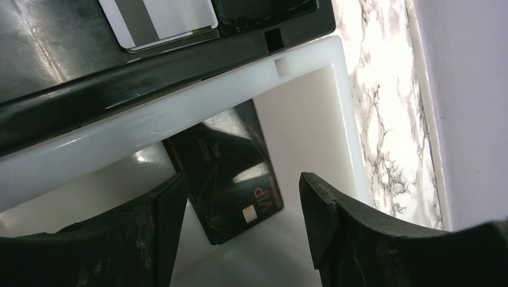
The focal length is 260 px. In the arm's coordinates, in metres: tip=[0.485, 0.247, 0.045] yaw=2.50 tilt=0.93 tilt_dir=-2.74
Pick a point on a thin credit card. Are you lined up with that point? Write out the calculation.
Thin credit card: at (217, 150)
Going straight down, the gripper lands at: (226, 170)
Error right in the image ≈ -0.007 m
Error up in the image ≈ 0.014 m
Image right, in the arm's axes = (cos(yaw), sin(yaw)) = (cos(2.50), sin(2.50)) = (-0.801, 0.598)
Image up, in the arm's axes = (-sin(yaw), cos(yaw)) = (-0.598, -0.801)
Move = error right · image right + error up · image up = -0.007 · (-0.801, 0.598) + 0.014 · (-0.598, -0.801) = (-0.003, -0.015) m
Goal = tip + move = (0.485, 0.247) + (-0.003, -0.015) = (0.482, 0.232) m
Distance to move = √((-0.003)² + (-0.015)²) = 0.015 m
Lined up (within 0.02 m)? 0.015 < 0.02, so yes
